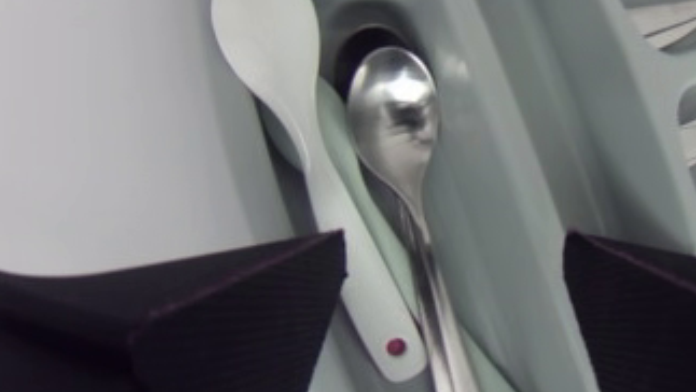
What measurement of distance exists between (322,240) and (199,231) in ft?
0.200

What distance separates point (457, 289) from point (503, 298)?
17 mm

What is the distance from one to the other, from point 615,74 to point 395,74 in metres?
0.067

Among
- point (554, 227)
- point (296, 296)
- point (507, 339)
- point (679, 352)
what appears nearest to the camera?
point (679, 352)

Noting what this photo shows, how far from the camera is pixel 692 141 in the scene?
6.69 inches

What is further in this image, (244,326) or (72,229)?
(72,229)

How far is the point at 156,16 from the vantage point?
154 millimetres

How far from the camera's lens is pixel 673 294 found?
6.1 centimetres

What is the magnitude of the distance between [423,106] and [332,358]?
0.245 ft

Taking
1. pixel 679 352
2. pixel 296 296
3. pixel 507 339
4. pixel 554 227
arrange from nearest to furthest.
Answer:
pixel 679 352
pixel 296 296
pixel 554 227
pixel 507 339

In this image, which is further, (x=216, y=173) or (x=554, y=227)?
(x=216, y=173)

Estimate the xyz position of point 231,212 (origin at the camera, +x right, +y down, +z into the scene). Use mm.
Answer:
(-37, 6, 151)

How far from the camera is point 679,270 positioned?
0.211ft

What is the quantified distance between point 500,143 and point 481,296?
0.173 ft

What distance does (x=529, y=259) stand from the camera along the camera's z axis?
0.397 ft

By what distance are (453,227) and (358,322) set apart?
1.62 inches

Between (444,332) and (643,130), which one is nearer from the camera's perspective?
(643,130)

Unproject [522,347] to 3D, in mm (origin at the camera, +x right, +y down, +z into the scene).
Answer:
(49, 47, 135)

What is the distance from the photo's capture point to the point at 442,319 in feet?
0.488

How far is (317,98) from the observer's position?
13.4 cm

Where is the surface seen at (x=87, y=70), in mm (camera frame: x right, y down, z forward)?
(-92, -38, 149)

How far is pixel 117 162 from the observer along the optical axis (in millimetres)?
148

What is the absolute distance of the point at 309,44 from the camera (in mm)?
126
